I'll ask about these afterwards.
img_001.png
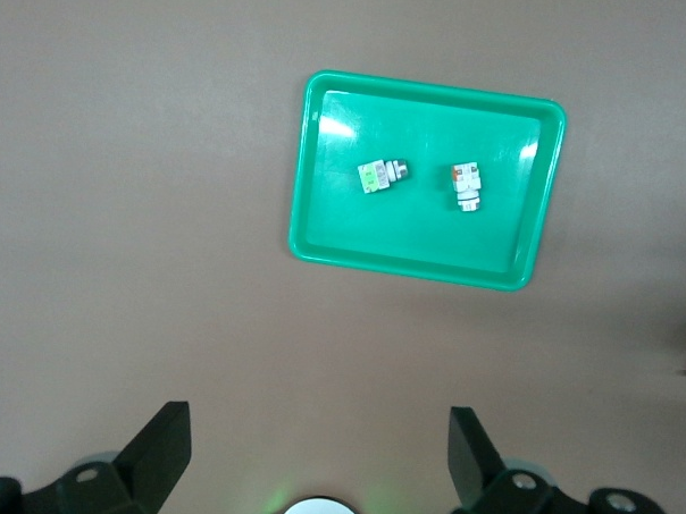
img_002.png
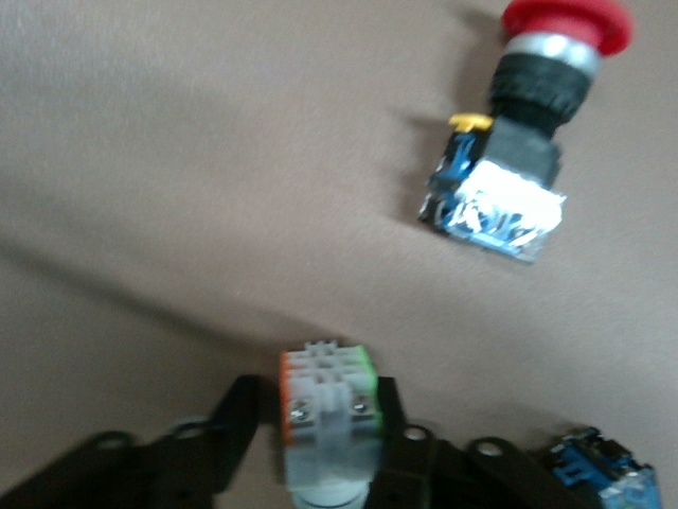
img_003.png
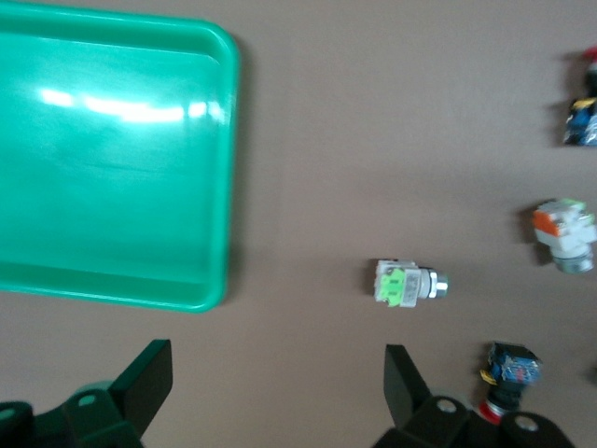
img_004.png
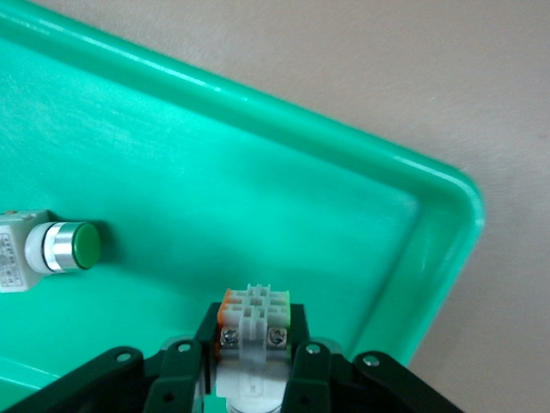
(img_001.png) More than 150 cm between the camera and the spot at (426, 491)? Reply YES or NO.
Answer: NO
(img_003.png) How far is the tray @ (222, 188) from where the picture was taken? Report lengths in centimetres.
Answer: 30.9 cm
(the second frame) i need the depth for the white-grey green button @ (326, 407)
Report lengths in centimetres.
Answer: 12.2 cm
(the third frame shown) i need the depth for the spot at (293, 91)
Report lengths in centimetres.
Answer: 31.1 cm
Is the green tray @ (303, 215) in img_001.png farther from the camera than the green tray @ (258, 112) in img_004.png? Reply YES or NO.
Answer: YES
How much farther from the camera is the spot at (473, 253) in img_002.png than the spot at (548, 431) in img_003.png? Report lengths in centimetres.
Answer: 6.3 cm
